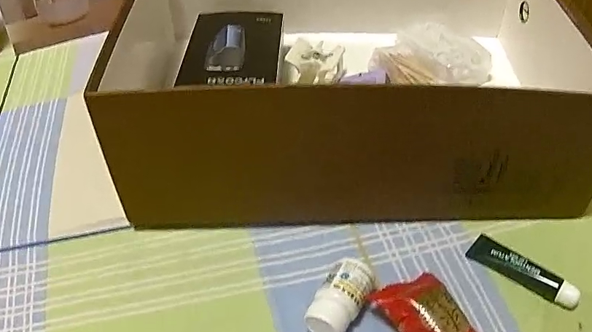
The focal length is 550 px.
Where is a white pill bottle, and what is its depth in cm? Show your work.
Pixel: (340, 302)
Edges: (320, 286), (360, 313)
Span in pixels = √((360 - 320)² + (313 - 286)²) = 48 px
Real span ≈ 2.8 cm
Distance = focal length · real span / span in pixels = 550 · 2.8 / 48 = 32.1 cm
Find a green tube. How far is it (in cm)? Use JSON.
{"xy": [519, 269], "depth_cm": 34.0}
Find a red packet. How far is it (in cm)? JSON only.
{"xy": [428, 324], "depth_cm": 29.9}
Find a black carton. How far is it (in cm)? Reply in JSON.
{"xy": [230, 51], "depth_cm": 42.8}
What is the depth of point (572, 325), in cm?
32.3
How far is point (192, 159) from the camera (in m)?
0.324
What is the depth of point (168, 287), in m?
0.349
